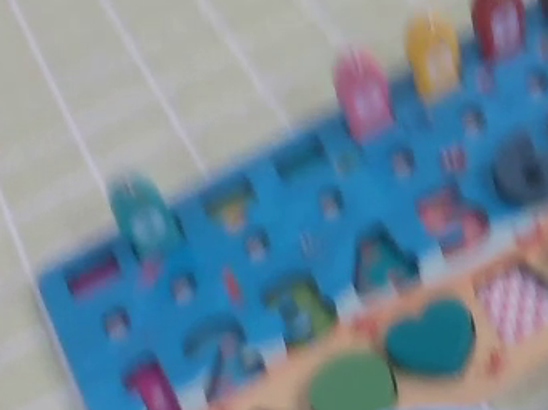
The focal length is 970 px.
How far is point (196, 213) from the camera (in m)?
0.46
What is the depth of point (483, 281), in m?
0.41
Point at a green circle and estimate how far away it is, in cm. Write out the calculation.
Position in the image: (351, 388)
Edge pixels: (310, 403), (390, 370)
Span in pixels = √((390 - 310)² + (403 - 370)²) = 87 px
True span ≈ 3.4 cm
Depth = focal length · true span / span in pixels = 970 · 3.4 / 87 = 37.9 cm
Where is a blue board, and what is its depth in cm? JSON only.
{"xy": [326, 205], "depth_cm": 45.1}
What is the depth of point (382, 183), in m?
0.45
